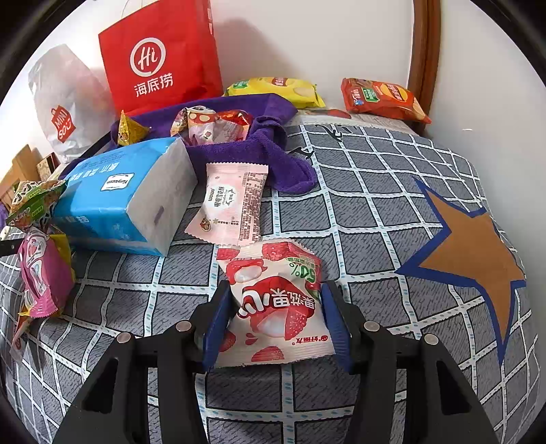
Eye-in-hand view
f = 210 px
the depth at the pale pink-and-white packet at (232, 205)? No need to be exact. 146 mm
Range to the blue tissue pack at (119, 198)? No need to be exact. 99 mm
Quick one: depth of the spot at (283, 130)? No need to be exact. 191 mm
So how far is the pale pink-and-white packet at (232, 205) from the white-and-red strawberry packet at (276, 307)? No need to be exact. 82 mm
